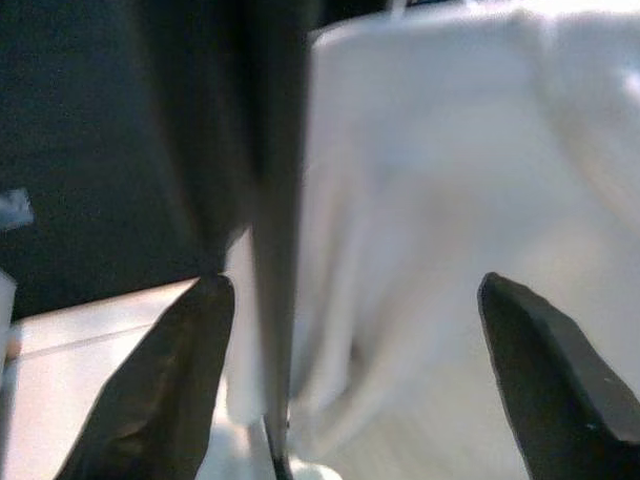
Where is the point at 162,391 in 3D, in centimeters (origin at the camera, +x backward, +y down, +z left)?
(-6.6, 2.3, 2.4)

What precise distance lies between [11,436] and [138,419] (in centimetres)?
89.1

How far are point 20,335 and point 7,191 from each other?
0.328 meters

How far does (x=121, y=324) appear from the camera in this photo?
2.732 feet

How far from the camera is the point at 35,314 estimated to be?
0.834 m

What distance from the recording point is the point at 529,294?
0.294 feet

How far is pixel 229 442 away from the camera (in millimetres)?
758

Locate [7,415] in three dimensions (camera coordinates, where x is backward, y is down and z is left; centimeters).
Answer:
(-74.8, 30.3, 53.9)

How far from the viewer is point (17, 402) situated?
765mm

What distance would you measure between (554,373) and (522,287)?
0.084ft

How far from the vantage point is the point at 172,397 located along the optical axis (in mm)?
67

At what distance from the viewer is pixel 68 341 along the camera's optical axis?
81.6 cm

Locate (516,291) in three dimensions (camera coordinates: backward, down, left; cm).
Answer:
(-9.2, 1.1, -4.3)

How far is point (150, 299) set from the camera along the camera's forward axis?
85.2cm

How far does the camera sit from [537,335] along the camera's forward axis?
77mm

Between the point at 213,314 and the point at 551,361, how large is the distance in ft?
0.210

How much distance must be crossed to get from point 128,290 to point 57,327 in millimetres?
143
